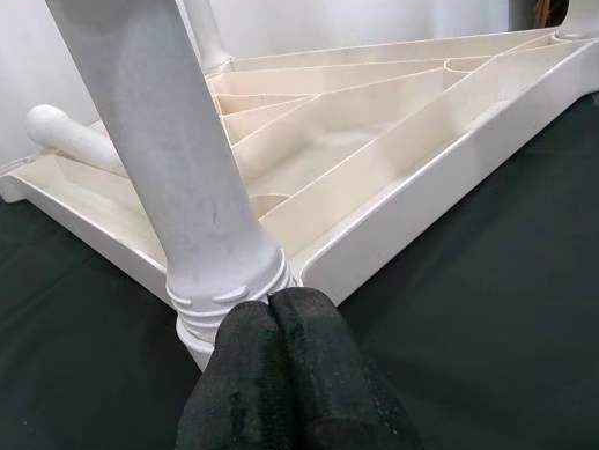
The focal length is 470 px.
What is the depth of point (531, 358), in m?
0.158
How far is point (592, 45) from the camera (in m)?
0.257
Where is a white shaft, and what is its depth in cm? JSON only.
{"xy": [127, 42], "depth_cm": 11.5}
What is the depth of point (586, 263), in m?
0.185
